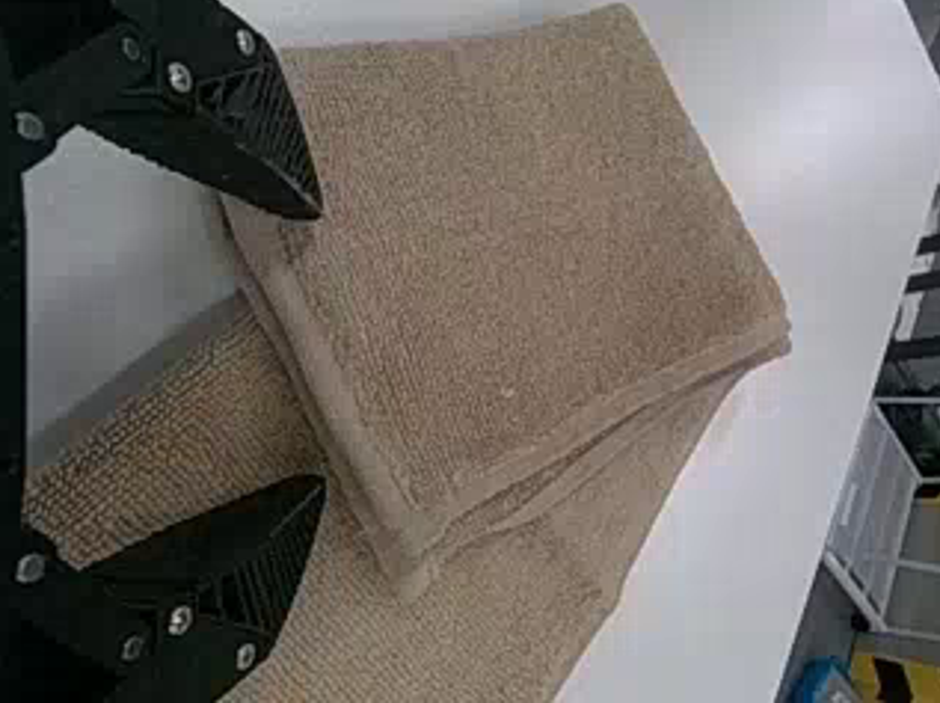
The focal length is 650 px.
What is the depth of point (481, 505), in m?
0.21
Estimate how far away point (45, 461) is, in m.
0.15
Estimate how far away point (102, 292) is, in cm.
16.7
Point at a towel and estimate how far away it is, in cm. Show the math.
Pixel: (520, 292)
Opposite edges: (379, 44), (600, 468)
Apparent size = sqrt((600 - 379)^2 + (468 - 44)^2) = 478 px
Physical size ≈ 16.9 cm
Depth = focal length * physical size / apparent size = 650 * 16.9 / 478 = 23.0 cm
